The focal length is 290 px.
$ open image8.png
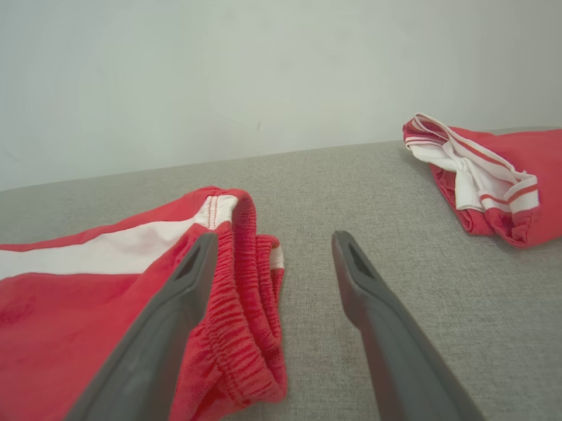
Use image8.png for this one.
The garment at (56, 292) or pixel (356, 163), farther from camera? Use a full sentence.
Looking at the garment at (56, 292) and pixel (356, 163), the one further back is pixel (356, 163).
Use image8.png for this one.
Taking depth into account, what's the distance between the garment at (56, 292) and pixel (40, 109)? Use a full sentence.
A string stretched from the garment at (56, 292) to pixel (40, 109) would measure 56.4 cm.
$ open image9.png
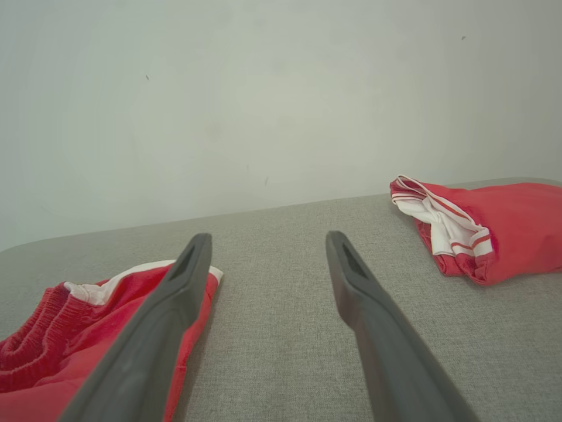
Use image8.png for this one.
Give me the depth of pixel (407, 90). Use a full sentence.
The camera is separated from pixel (407, 90) by 51.3 cm.
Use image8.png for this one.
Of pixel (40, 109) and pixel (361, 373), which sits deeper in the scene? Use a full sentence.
In terms of distance to the camera, between pixel (40, 109) and pixel (361, 373) the larger belongs to pixel (40, 109).
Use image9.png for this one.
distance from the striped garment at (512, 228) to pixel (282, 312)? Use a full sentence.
As the crow flies, the striped garment at (512, 228) to pixel (282, 312) is 22.0 cm.
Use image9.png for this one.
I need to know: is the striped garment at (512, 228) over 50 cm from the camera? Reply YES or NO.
NO
